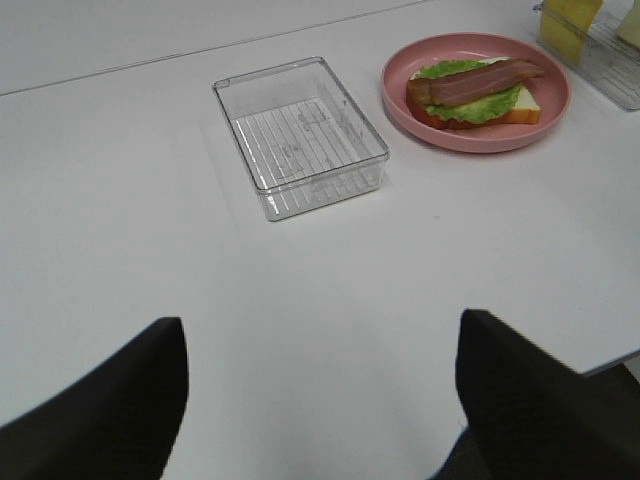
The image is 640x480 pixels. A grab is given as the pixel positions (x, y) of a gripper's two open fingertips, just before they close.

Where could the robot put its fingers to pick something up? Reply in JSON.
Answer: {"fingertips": [[327, 124], [368, 112]]}

